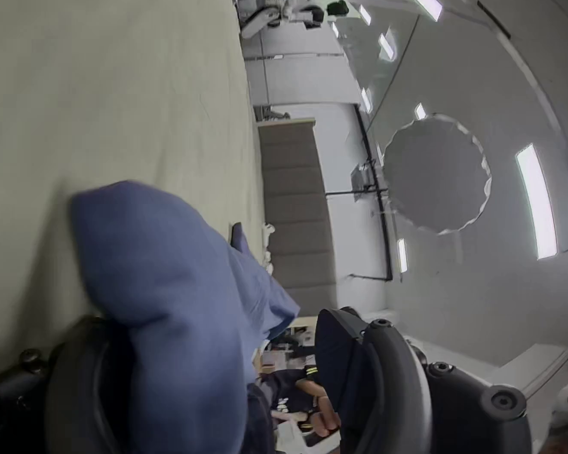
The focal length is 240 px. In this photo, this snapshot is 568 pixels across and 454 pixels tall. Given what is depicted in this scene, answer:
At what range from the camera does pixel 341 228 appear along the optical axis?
24.788 feet

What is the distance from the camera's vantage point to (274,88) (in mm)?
2883

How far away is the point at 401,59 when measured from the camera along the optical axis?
6502 mm

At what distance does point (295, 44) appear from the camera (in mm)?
3127

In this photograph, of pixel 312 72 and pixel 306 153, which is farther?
pixel 312 72

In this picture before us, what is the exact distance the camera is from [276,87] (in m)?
2.89

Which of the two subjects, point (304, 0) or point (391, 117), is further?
point (391, 117)

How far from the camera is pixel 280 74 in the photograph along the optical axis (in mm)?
2952

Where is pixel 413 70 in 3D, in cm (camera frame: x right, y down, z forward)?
(430.8, -464.7, 596.7)

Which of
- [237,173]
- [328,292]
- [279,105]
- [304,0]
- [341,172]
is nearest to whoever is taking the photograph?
[237,173]

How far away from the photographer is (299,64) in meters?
3.02

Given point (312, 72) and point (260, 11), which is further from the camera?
point (312, 72)

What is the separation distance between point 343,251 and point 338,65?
5460 millimetres

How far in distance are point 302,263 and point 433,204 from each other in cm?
106.3

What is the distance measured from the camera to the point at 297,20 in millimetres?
1907

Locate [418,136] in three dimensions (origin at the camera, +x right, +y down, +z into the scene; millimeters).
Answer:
(1003, -618, 1553)

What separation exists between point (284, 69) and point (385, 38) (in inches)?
248.01

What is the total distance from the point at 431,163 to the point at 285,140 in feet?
3.48

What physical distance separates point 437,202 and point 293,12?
2177 mm

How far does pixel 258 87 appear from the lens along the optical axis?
113.82 inches

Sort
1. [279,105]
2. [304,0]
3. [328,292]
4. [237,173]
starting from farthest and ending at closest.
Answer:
1. [279,105]
2. [304,0]
3. [328,292]
4. [237,173]

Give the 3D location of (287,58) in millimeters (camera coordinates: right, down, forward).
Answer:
(158, -2461, 3046)

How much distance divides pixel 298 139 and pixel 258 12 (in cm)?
179.5
